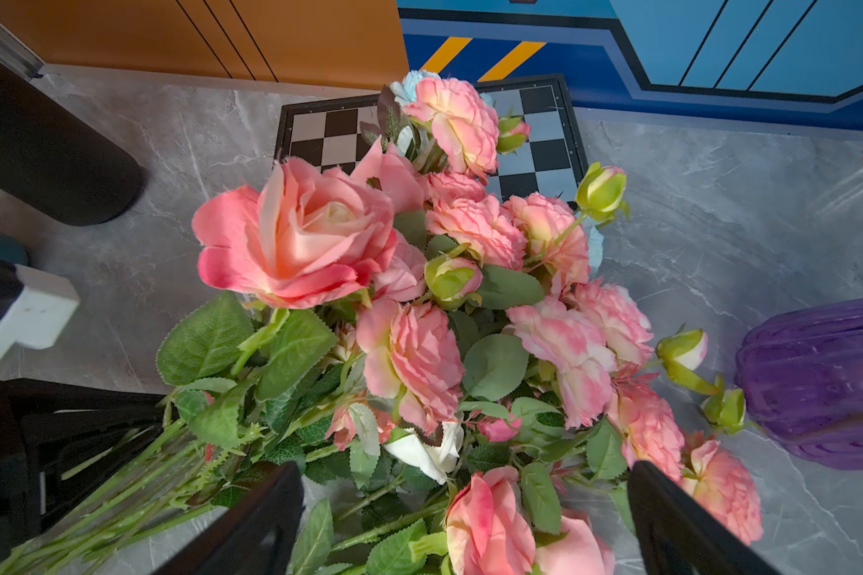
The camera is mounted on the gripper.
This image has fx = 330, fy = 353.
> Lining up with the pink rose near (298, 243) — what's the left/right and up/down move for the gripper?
Left 6.1cm; up 4.7cm
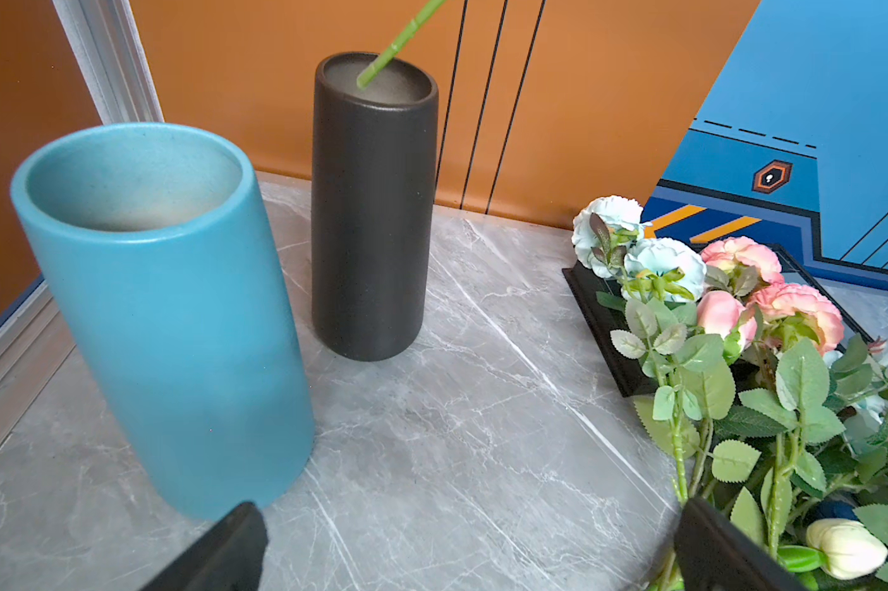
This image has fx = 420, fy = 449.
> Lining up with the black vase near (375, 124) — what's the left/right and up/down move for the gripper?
Left 5.4cm; up 5.5cm
